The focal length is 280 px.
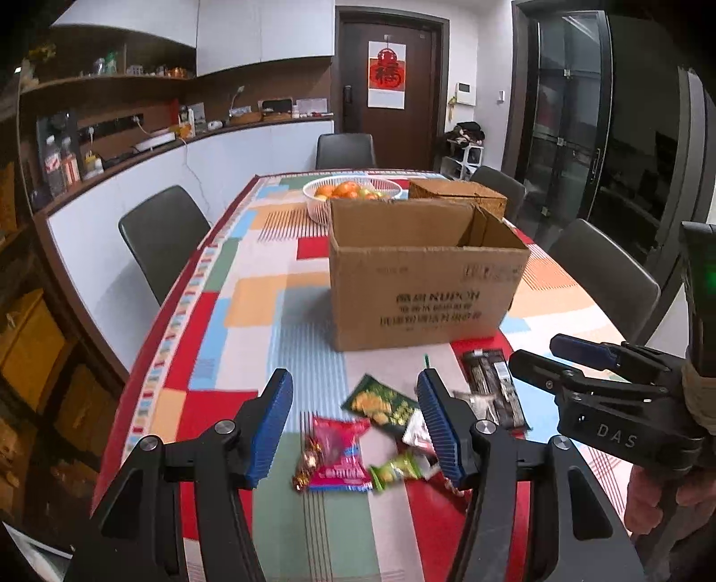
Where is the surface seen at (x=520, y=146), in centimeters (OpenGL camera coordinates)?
(121.5, 115.9, -149.8)

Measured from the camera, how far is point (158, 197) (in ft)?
2.302

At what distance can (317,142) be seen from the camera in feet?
5.705

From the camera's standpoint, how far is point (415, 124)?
2.101 meters

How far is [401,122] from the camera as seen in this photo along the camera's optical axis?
6.838 feet

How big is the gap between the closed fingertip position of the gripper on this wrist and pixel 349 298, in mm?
163

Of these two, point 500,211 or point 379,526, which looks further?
point 500,211

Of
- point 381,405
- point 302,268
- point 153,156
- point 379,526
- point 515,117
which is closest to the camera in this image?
point 379,526

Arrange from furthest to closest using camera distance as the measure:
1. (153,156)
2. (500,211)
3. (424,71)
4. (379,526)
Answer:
(424,71) → (153,156) → (500,211) → (379,526)

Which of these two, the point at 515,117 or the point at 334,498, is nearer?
the point at 334,498

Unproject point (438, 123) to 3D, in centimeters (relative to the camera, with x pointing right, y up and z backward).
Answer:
(73.4, 159.0, -195.7)

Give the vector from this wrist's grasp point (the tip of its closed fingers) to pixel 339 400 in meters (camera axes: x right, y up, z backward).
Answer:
(-0.017, -0.074, -0.166)

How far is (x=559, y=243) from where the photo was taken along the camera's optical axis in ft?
2.054

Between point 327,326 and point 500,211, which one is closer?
point 327,326

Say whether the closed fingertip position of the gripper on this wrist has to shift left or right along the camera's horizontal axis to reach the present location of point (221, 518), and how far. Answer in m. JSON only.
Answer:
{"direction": "left", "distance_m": 0.031}

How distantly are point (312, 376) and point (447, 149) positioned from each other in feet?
8.078

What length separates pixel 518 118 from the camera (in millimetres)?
1369

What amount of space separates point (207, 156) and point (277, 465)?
1.954 metres

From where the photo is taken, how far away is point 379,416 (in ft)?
0.885

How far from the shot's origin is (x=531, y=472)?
61 millimetres

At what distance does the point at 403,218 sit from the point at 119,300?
1045mm

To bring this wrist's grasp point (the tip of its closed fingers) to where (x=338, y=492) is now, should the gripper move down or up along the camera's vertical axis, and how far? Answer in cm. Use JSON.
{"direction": "down", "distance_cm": 14.2}

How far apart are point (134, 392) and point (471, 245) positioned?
1.818 ft

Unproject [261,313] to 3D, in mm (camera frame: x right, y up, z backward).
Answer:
(-143, -14, -405)

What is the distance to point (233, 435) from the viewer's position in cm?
7.2

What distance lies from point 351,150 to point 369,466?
5.868 feet

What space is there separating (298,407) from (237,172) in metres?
2.039
